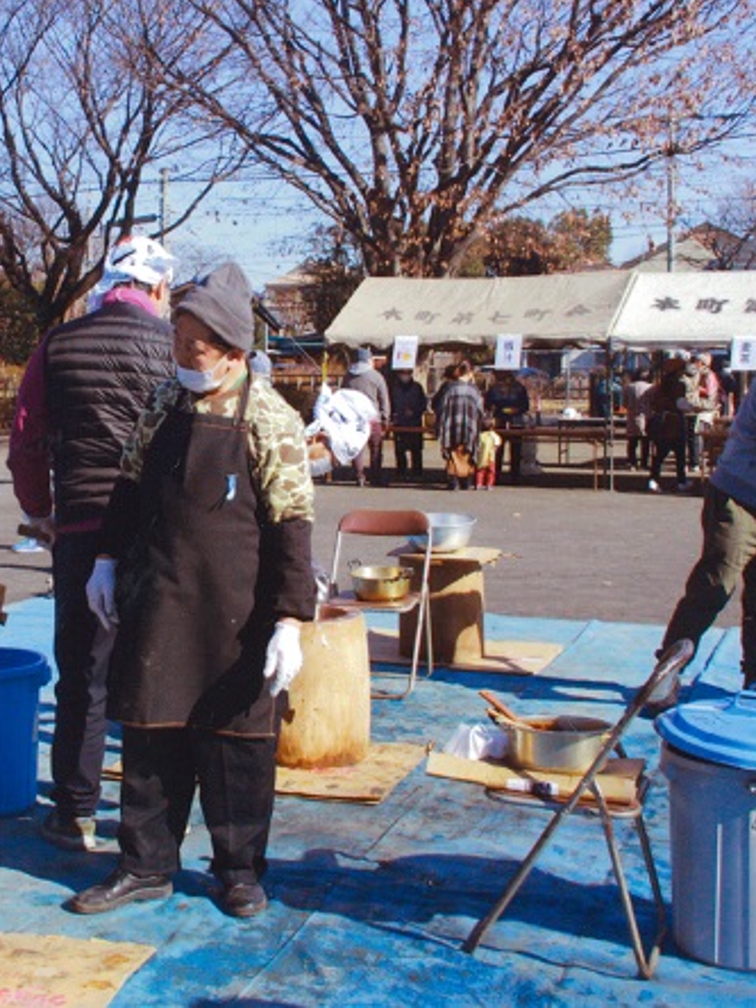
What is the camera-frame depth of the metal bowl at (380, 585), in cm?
646.9
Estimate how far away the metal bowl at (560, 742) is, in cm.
389.3
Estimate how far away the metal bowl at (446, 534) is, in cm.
697.7
